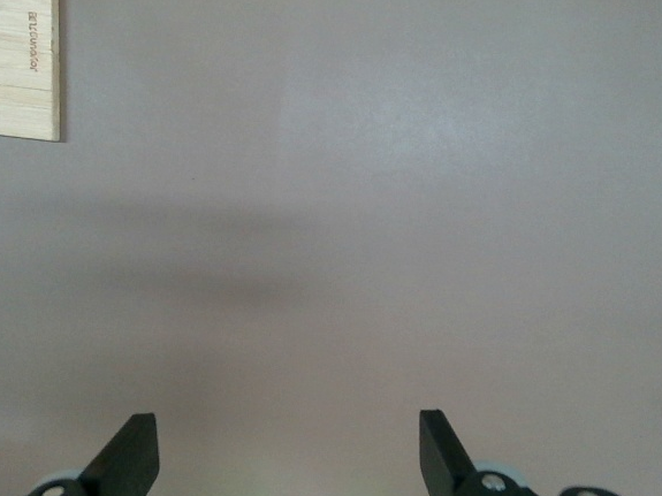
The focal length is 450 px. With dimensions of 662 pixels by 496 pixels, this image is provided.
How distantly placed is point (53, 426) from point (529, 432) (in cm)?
72.3

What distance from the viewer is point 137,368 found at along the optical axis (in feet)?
2.127

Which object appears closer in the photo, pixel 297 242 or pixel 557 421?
pixel 297 242

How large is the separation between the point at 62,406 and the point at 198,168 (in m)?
0.423

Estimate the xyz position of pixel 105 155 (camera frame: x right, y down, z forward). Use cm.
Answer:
(-30.5, -12.4, 59.3)

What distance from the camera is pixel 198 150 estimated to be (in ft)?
1.940

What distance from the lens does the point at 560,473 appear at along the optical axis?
2.217ft

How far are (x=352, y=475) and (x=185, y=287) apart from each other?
38.4 centimetres

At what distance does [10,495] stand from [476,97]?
92.1 cm

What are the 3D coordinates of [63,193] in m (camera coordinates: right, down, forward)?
(-0.368, -0.074, 0.602)

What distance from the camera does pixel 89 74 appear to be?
1.882 feet

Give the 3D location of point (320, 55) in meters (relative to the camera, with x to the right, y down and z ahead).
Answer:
(-0.013, -0.245, 0.569)

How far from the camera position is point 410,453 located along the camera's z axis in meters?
0.670

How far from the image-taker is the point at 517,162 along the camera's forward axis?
0.592 metres

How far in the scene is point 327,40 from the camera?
565mm

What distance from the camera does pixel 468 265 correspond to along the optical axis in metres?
0.617

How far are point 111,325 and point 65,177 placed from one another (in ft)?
0.710

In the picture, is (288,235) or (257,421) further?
(257,421)

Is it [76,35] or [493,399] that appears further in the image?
[493,399]

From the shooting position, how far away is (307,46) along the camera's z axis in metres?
0.567

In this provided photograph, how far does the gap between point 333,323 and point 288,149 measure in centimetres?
25.0
